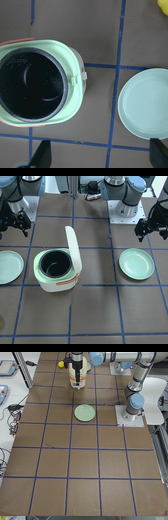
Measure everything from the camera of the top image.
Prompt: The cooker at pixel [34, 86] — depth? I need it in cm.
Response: 40cm

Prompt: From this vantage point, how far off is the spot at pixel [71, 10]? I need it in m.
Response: 0.44m

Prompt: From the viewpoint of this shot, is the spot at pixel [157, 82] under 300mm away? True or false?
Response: false

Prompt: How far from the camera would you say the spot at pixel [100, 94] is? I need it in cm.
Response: 47cm

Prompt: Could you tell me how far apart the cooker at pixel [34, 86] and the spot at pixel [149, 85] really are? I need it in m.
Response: 0.30m

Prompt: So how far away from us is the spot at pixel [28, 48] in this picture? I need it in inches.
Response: 11in

